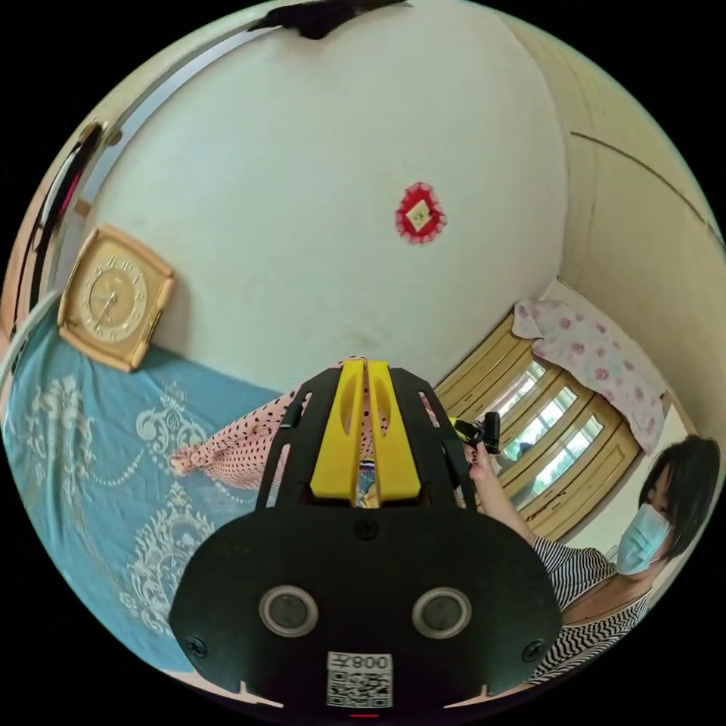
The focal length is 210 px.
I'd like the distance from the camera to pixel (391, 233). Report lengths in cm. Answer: The depth is 84.6 cm.
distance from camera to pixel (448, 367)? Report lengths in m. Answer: Pixel (448, 367) sits about 2.112 m away.
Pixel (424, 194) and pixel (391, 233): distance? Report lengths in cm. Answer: Roughly 25.2 cm in a straight line.
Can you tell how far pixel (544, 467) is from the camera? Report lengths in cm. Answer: Close to 140.6 cm.
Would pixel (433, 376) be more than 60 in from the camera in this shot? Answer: yes
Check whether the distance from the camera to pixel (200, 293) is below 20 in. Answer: no
